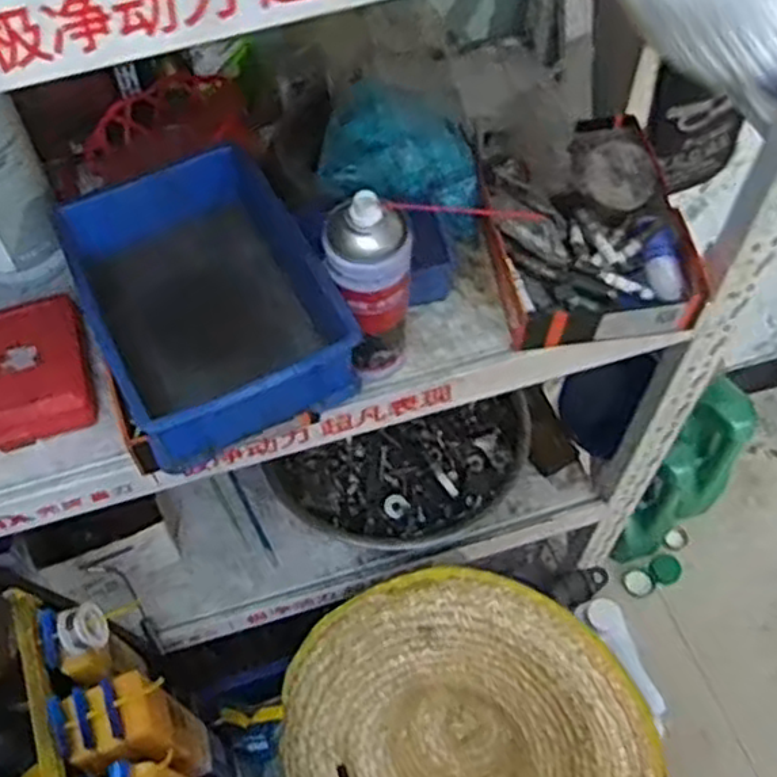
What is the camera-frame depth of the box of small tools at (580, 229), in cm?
77.9
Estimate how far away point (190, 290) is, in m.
0.66
